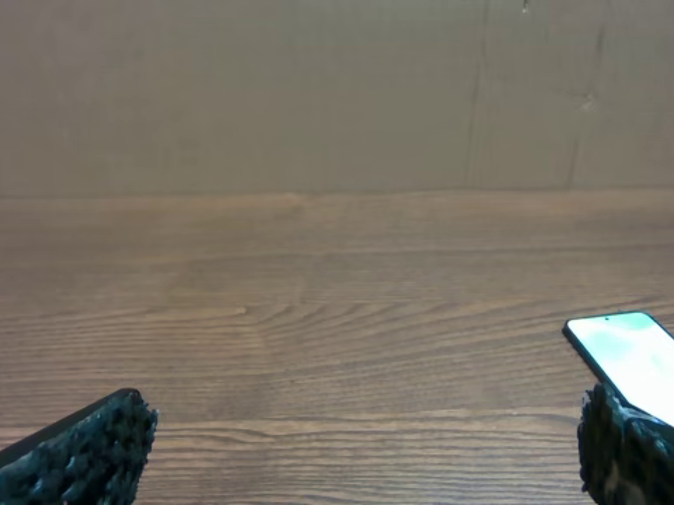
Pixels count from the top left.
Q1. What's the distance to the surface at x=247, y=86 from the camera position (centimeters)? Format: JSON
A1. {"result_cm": 56.5}

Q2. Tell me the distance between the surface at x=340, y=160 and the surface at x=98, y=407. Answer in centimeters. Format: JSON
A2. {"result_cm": 54.2}

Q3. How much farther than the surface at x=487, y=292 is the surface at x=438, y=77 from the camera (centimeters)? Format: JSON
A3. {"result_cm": 14.2}

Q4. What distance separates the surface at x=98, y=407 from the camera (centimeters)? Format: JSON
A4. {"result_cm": 8.6}

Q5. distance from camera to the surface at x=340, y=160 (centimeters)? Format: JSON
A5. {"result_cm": 60.4}

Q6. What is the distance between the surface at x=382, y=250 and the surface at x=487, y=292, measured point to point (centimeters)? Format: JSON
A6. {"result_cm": 12.1}

